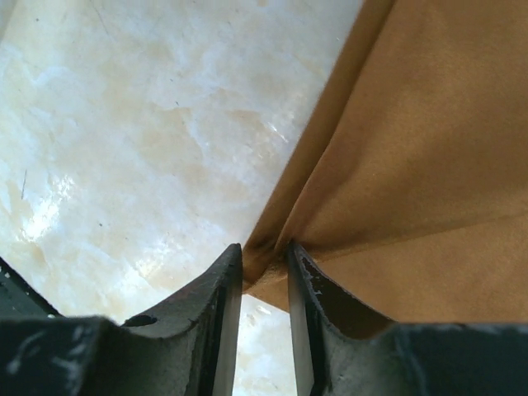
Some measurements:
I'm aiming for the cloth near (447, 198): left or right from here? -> Right.
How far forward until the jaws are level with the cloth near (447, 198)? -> Approximately 0.007 meters.
